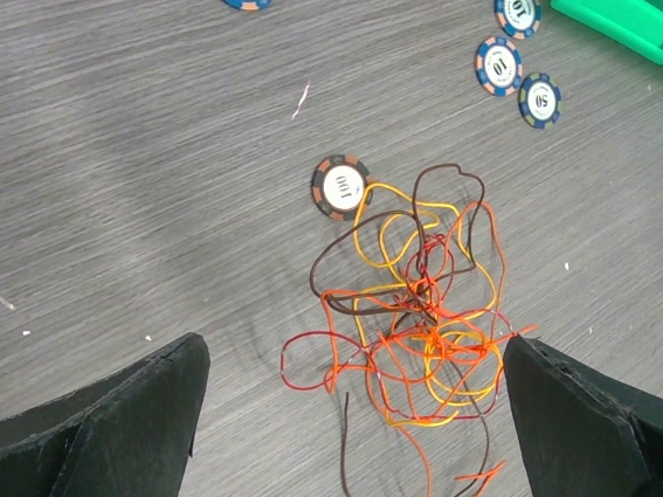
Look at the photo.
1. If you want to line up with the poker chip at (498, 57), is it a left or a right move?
right
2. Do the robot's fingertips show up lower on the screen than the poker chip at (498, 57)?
yes
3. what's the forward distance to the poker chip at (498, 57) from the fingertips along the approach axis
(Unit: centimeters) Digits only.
26.5
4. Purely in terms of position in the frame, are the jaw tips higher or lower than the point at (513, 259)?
lower
